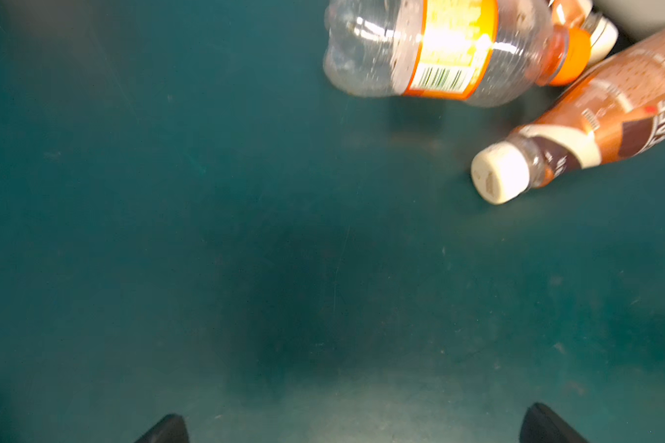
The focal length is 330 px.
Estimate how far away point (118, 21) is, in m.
0.205
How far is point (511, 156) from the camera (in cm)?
18.7
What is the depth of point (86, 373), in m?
0.164
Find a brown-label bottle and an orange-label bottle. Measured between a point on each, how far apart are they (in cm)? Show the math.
Brown-label bottle: at (640, 111), depth ≈ 18.2 cm
Orange-label bottle: at (441, 33), depth ≈ 16.7 cm
Offset across the image ≈ 11.8 cm
Depth offset = 18.2 − 16.7 = 1.5 cm
Total distance = √(offset across the image² + depth offset²) = √(11.8² + 1.5²) = 11.9 cm
